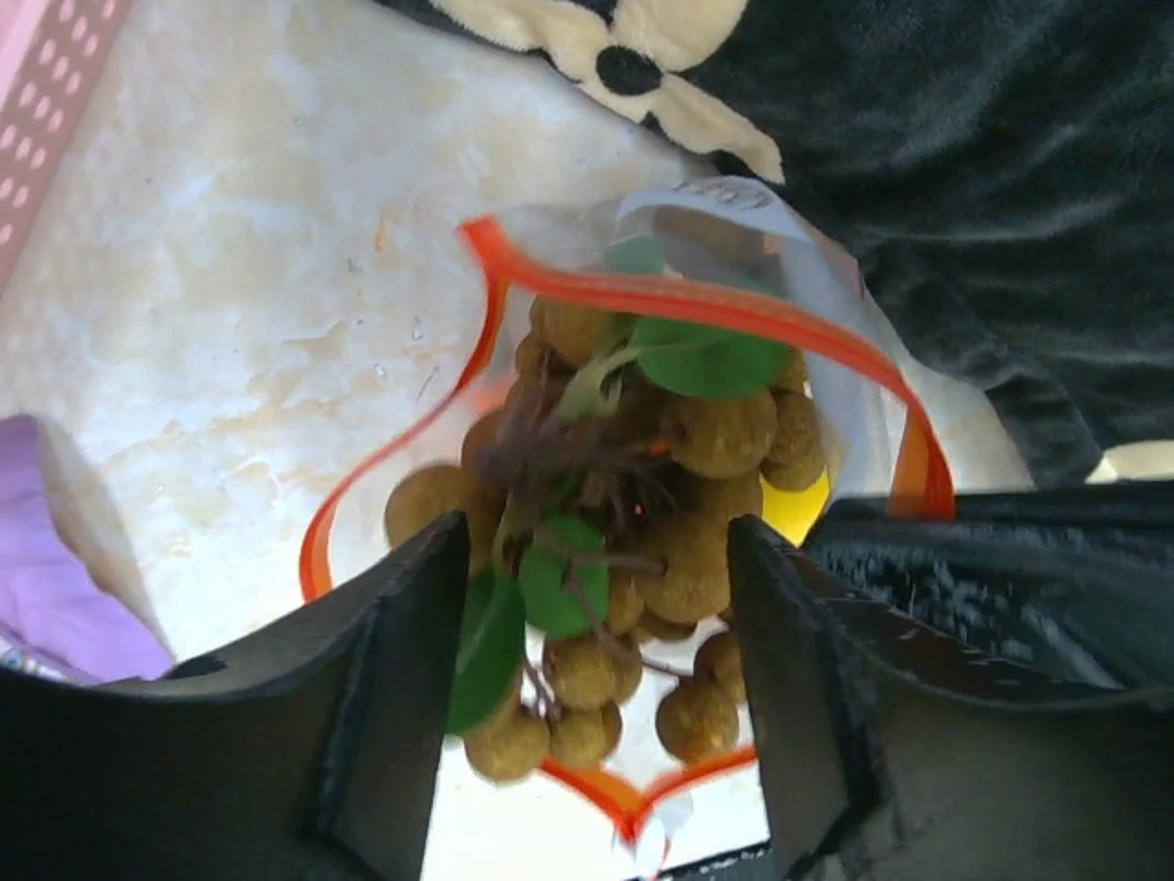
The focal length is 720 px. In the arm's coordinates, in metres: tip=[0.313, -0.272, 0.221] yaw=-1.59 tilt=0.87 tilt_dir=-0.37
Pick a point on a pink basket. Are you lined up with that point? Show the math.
Pink basket: pixel (55, 41)
Going straight down, the gripper lands at: (444, 455)
Gap right in the picture ≈ -0.130 m
Gap up in the picture ≈ 0.142 m
Picture right, in the arm's axes = (cos(yaw), sin(yaw)) = (cos(-1.59), sin(-1.59)) = (-0.019, -1.000)
Picture up, in the arm's axes = (-sin(yaw), cos(yaw)) = (1.000, -0.019)
Move = gap right * picture right + gap up * picture up = -0.130 * (-0.019, -1.000) + 0.142 * (1.000, -0.019) = (0.144, 0.127) m
Goal = tip + move = (0.313, -0.272) + (0.144, 0.127) = (0.457, -0.145) m
Length of the move = sqrt(0.144^2 + 0.127^2) = 0.192 m
Lined up (within 0.02 m)? 0.192 >= 0.02, so no
